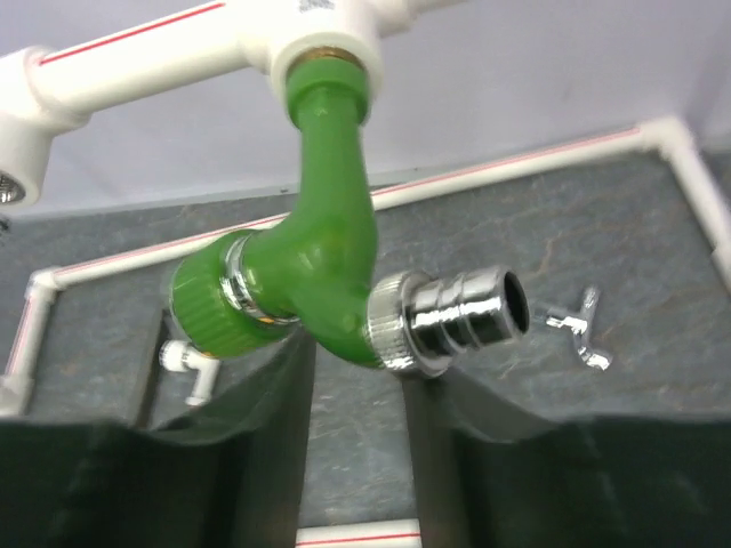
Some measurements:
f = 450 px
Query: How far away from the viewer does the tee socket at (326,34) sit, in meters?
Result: 0.133 m.
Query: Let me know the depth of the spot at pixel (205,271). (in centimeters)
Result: 12.6 cm.
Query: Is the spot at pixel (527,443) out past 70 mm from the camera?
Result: No.
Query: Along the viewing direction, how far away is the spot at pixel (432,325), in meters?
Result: 0.091 m.
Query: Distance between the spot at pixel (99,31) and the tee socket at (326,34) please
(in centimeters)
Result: 47.1 cm.
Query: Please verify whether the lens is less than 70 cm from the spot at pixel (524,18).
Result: Yes.
